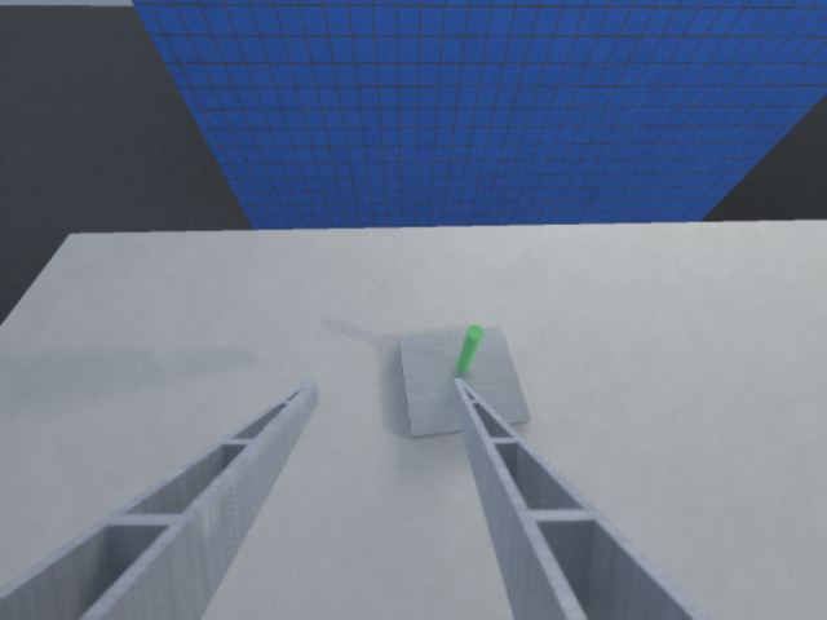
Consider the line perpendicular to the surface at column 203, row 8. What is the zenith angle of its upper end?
Around 90°
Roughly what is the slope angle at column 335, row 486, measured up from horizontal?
Around 0°
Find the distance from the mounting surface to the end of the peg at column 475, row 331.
Around 54 mm
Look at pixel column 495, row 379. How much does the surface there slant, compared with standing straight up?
Around 90°
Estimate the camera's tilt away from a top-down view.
Around 33°
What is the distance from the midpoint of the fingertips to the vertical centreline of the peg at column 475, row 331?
Around 69 mm
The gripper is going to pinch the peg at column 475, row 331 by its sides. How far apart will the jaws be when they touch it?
Around 10 mm
